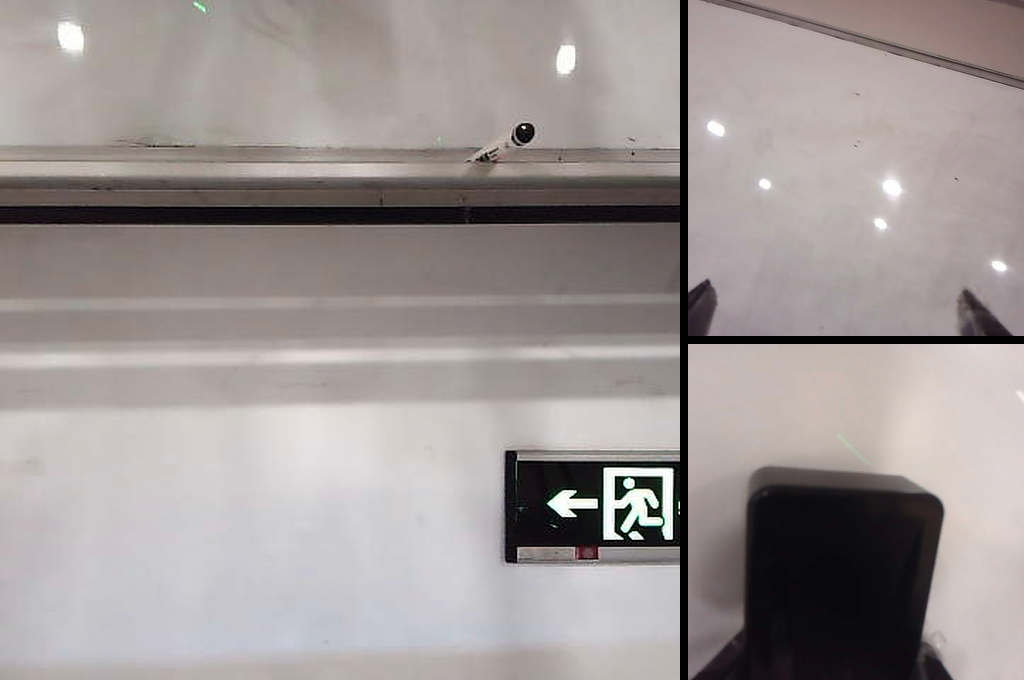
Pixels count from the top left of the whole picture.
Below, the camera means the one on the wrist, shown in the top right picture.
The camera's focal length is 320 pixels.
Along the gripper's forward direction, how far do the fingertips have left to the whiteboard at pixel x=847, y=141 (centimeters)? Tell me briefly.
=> The approach depth from the fingertips to the whiteboard at pixel x=847, y=141 is about 28.3 cm.
